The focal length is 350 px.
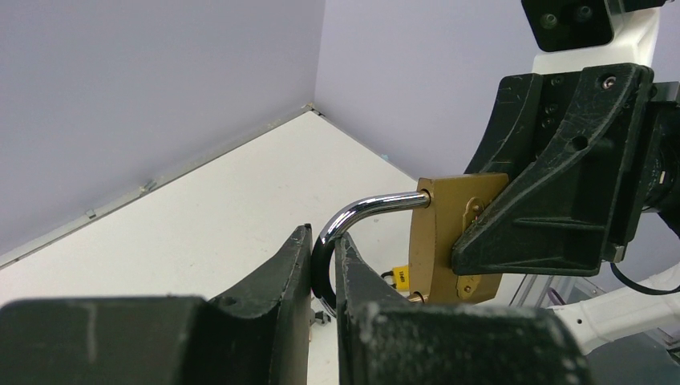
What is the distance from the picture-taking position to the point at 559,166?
14.8 centimetres

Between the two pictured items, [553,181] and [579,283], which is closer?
[553,181]

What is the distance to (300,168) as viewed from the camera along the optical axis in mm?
854

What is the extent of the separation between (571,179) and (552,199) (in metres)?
0.014

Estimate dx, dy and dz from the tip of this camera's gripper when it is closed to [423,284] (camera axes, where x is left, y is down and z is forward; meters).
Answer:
(-0.043, 0.022, 0.004)

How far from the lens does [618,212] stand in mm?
162

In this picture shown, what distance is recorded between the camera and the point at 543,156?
0.512 ft

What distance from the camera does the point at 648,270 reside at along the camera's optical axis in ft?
2.222

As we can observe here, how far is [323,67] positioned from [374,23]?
8.51 inches

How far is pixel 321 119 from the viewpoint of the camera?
0.994 meters

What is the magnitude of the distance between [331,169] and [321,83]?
11.71 inches

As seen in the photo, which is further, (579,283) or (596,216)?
(579,283)

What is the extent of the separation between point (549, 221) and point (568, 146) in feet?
0.113

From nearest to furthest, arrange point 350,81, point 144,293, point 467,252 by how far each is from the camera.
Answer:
point 467,252 < point 144,293 < point 350,81

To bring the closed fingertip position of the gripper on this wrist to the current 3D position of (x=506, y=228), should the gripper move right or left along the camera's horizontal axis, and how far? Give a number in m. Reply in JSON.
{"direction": "right", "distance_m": 0.077}

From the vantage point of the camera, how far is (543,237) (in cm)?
15.8

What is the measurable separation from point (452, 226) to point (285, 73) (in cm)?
83.9

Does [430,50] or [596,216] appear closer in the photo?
[596,216]

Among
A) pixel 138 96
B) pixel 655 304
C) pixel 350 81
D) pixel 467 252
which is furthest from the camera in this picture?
pixel 350 81

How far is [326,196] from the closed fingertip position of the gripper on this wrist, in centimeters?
65.7

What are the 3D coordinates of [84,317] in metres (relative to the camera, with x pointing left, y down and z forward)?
(0.024, 0.011, 0.033)

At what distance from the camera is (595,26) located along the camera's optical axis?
0.173 meters

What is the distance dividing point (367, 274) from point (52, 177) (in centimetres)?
72.1

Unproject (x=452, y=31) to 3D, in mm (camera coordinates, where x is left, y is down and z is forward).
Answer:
(-233, -335, 699)

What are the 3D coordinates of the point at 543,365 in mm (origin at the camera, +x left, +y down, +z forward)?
(-18, 15, 30)

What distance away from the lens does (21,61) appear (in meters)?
0.477

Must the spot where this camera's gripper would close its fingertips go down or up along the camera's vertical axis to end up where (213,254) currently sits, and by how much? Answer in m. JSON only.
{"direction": "down", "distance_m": 0.094}
